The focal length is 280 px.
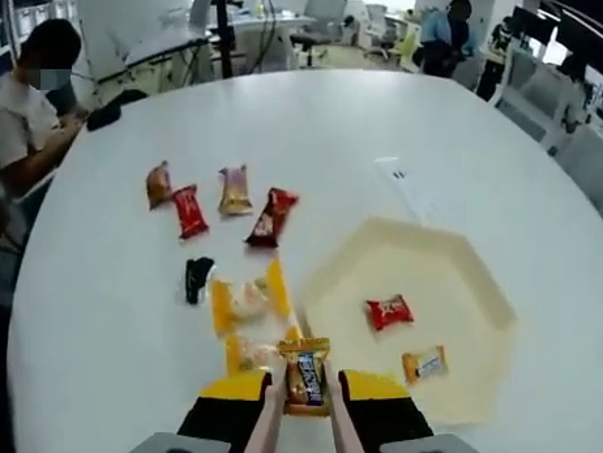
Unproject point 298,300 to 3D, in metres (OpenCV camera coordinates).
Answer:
(-0.003, 0.069, 0.250)

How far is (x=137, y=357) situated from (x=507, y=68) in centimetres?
196.7

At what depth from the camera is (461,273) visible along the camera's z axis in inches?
10.34

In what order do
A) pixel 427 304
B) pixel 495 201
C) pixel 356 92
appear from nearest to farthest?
pixel 427 304
pixel 495 201
pixel 356 92

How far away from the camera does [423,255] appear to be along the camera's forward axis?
0.280 m

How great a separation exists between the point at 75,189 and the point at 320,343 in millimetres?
467

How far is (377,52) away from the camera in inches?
148.16

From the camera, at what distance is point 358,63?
3.279m

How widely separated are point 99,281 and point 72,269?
5.8 centimetres

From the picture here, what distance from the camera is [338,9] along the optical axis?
214.4 cm

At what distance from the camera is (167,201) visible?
330 millimetres

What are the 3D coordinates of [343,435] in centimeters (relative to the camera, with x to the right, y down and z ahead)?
(1.1, 5.4, 5.6)

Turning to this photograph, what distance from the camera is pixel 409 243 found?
0.921 feet

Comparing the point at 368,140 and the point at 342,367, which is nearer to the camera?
the point at 342,367

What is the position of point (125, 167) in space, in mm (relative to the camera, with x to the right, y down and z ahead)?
(-288, -101, 383)

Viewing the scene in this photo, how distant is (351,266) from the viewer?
0.878 feet

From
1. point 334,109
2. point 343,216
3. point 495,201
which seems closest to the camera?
point 343,216

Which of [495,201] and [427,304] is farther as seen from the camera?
[495,201]

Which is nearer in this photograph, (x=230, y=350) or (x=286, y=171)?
(x=230, y=350)

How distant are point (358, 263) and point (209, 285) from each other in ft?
0.490

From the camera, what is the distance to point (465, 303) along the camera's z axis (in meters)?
0.244

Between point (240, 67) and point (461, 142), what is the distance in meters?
3.091

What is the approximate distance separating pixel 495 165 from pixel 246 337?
53.0 cm
